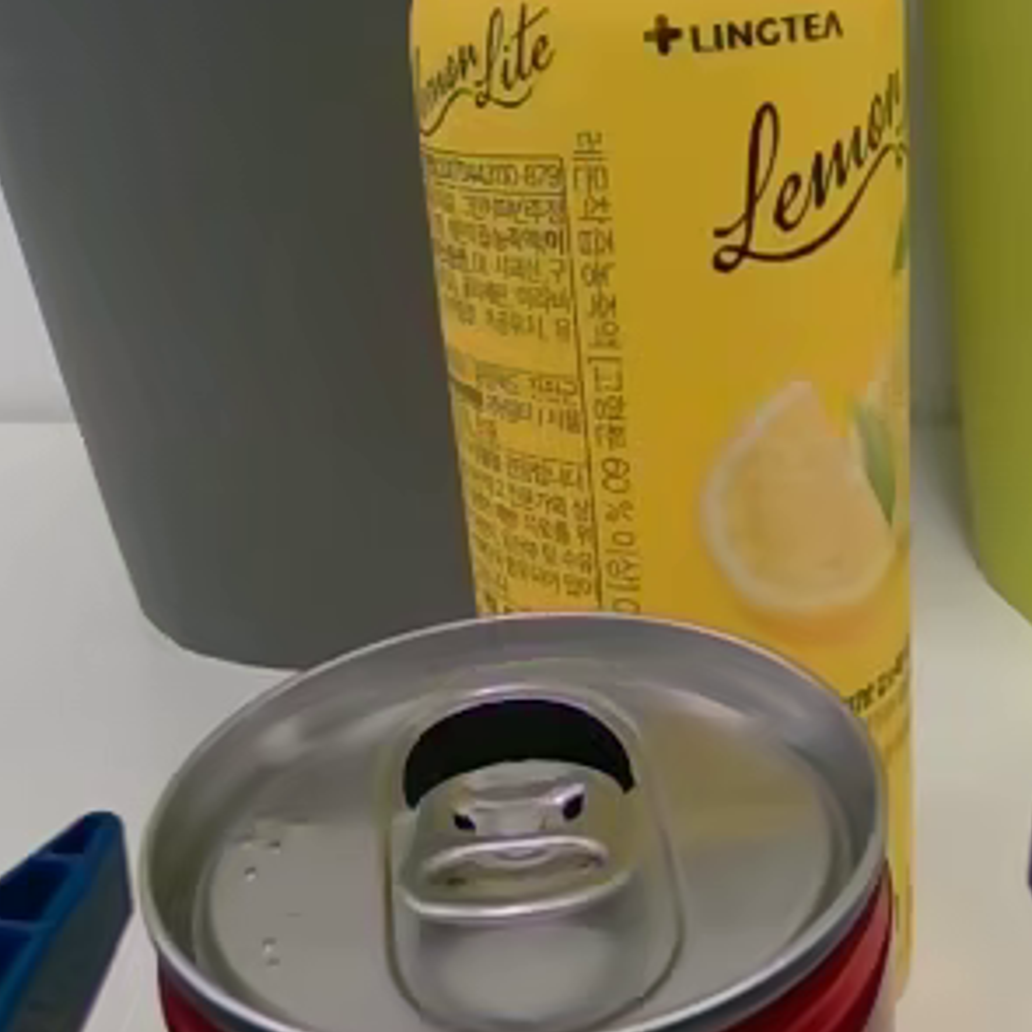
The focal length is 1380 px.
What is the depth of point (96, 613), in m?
0.372
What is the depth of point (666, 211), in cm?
15.2
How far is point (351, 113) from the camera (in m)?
0.269
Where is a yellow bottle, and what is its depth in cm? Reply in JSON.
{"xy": [659, 92], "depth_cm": 14.8}
